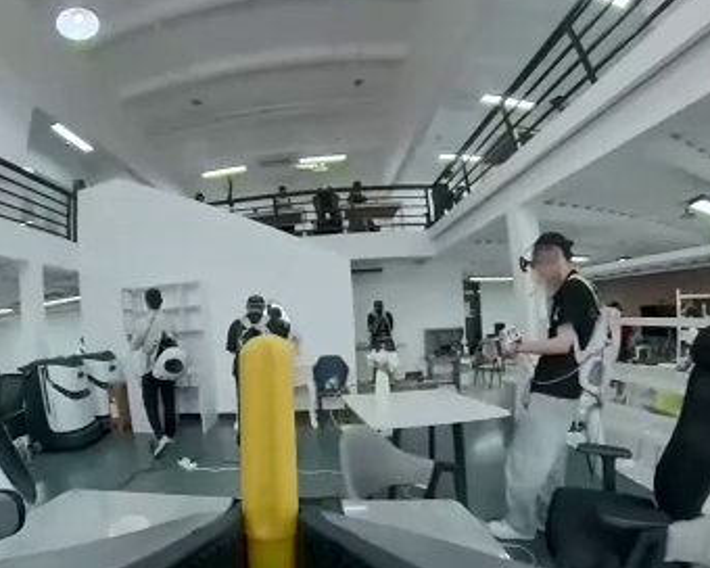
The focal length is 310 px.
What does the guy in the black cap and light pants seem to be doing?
He seems to be operating or testing a handheld device while wearing a backpack rig.
Okay, how far behind the spot at [266, 470] does the spot at pixel [82, 477] sit? I need it in feet.
The spot at pixel [82, 477] sits deeper in the scene than the spot at [266, 470], by 6 feet.
depth of the spot at pixel [97, 128]
I need it in feet.
The spot at pixel [97, 128] lies at roughly 15 feet from the camera.
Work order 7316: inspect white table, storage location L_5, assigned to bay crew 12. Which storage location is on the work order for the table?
L_5
distance camera the spot at pixel [197, 431]
I need it in feet.
The spot at pixel [197, 431] sits 11 feet from the camera.
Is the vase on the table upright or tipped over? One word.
Upright
What's the depth of the spot at pixel [228, 82] in this frame? I need it in feet.
As far as I can tell, the spot at pixel [228, 82] is 19 feet from the camera.
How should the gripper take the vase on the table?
Gently, around its body
